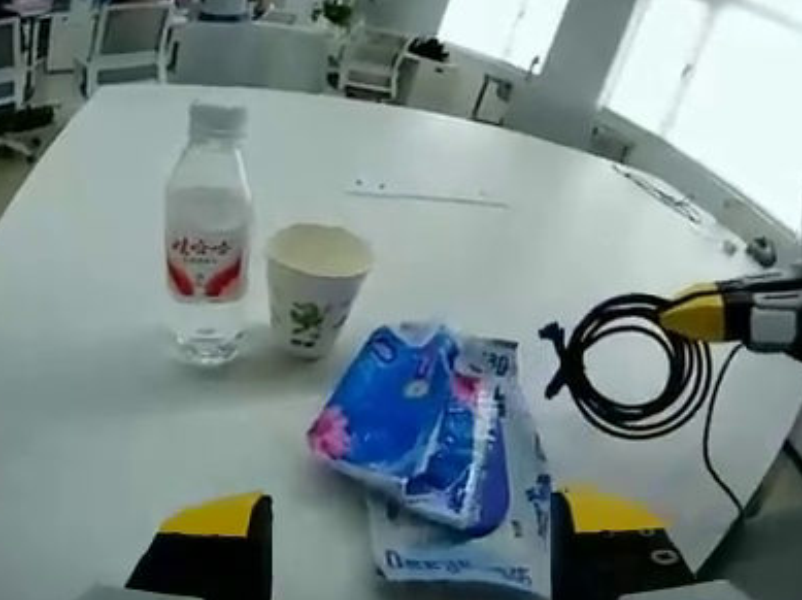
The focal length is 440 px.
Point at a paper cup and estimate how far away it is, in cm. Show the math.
Position in the image: (332, 275)
Edge pixels: (278, 342), (333, 227)
Apparent span = √((333 - 278)² + (342 - 227)²) = 127 px
Real span ≈ 9.2 cm
Distance = focal length · real span / apparent span = 440 · 9.2 / 127 = 31.9 cm
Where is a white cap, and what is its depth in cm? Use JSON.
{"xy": [209, 120], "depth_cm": 18.8}
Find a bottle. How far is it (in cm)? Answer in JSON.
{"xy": [209, 203], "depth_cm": 20.7}
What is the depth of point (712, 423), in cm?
39.5
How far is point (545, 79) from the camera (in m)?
3.025
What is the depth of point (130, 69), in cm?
173.5
